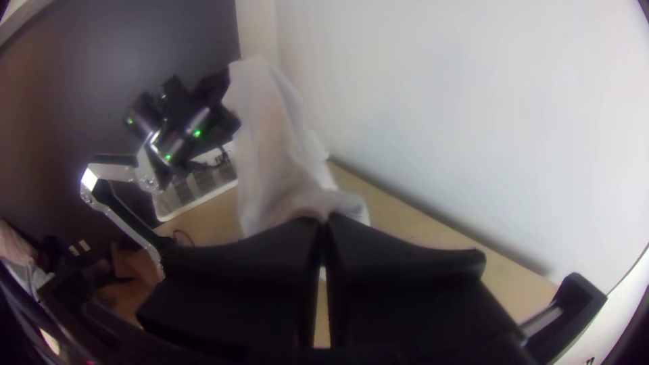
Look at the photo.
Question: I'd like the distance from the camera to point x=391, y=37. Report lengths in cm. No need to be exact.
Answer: Approx. 65 centimetres

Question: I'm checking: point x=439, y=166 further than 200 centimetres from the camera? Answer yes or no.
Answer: No

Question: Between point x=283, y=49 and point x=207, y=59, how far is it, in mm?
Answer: Approx. 711 millimetres

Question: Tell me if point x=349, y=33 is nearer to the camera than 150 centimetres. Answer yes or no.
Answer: Yes

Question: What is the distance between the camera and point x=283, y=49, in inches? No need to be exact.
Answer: Approx. 43 inches

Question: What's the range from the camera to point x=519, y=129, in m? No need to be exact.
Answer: Approx. 0.45 metres

